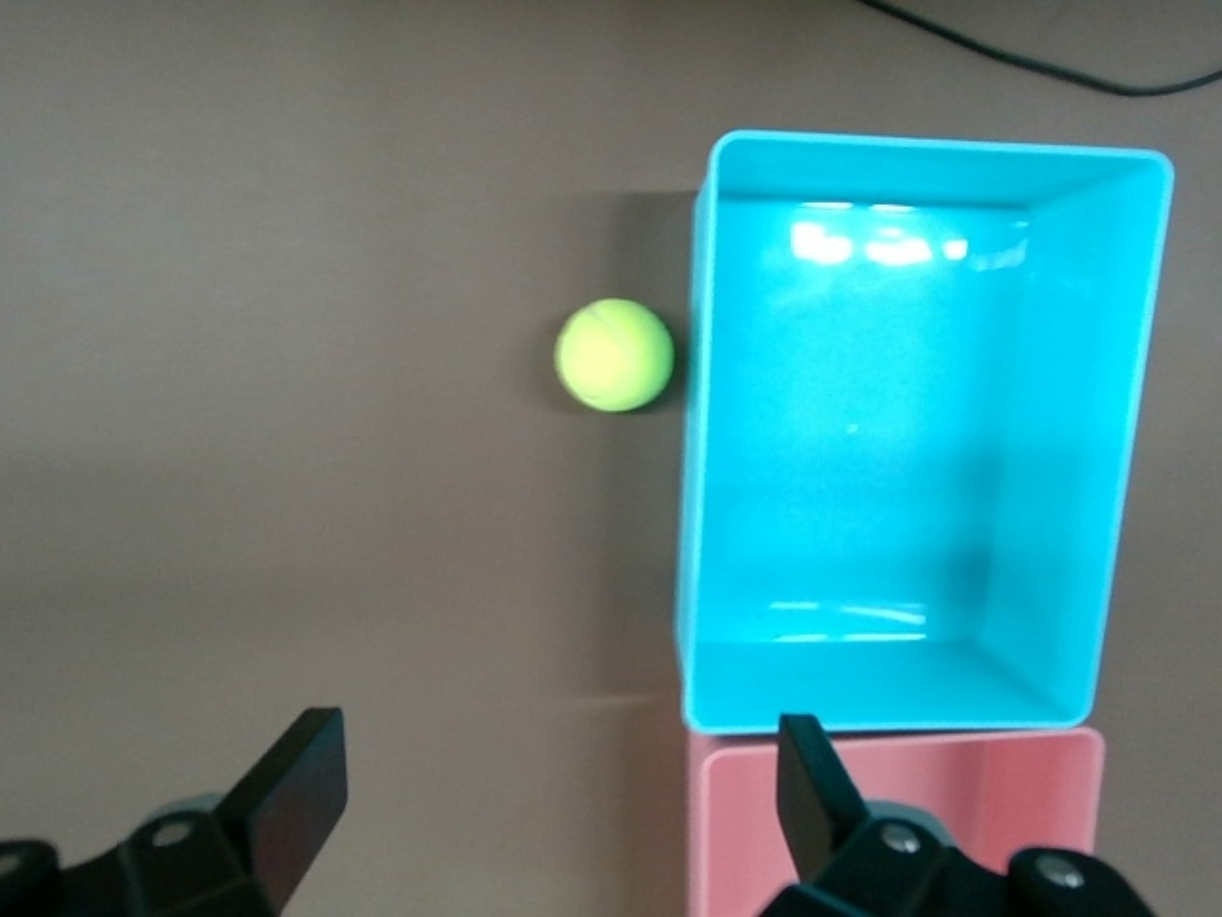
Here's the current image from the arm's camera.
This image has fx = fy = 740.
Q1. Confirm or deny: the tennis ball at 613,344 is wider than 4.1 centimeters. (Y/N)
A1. Y

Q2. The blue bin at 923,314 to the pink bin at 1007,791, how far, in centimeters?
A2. 34.2 centimeters

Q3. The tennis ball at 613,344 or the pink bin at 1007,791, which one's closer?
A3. the tennis ball

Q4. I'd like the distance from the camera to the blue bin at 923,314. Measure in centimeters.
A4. 48.4 centimeters

